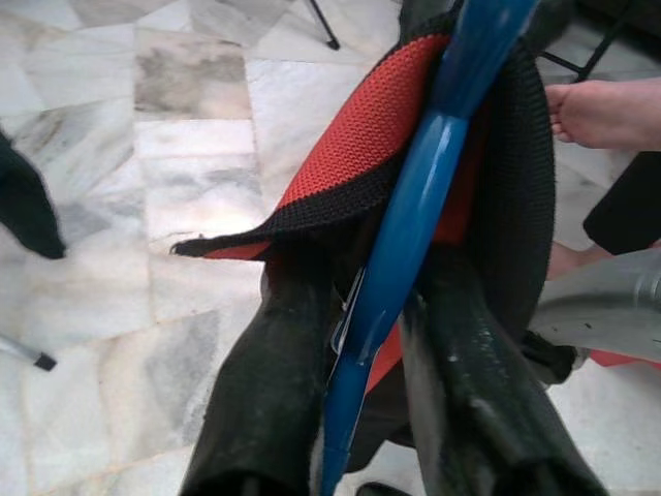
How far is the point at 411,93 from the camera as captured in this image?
7.4 cm

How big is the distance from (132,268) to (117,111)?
1.552 feet

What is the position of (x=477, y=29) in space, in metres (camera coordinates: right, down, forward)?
(0.022, -0.033, 0.062)

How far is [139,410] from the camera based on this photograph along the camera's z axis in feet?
2.58

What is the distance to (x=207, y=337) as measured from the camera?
33.29 inches

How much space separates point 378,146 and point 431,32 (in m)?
0.02

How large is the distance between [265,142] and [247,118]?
0.09 meters

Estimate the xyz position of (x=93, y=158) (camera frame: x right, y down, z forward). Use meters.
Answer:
(-0.592, -0.227, 1.043)

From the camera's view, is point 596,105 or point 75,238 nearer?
point 596,105

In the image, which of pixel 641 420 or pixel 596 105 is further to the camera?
pixel 641 420

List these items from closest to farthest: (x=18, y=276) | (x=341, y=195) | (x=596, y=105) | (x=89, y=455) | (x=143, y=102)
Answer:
(x=341, y=195) → (x=596, y=105) → (x=89, y=455) → (x=18, y=276) → (x=143, y=102)

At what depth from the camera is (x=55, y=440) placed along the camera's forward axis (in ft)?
2.51

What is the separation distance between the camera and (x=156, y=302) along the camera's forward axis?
0.88 m

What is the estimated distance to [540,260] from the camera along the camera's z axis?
9.2 centimetres

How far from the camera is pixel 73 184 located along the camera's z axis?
1011mm

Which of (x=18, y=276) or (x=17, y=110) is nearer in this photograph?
(x=18, y=276)

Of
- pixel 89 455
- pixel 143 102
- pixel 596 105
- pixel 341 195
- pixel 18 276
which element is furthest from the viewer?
pixel 143 102

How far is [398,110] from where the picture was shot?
75mm

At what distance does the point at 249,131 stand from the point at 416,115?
104.5 centimetres

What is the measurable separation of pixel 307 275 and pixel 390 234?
0.73 inches

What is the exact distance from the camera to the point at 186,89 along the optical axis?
1.12 meters

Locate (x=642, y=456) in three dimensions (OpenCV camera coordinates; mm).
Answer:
(600, 396, 790)

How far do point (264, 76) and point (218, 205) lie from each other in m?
0.41
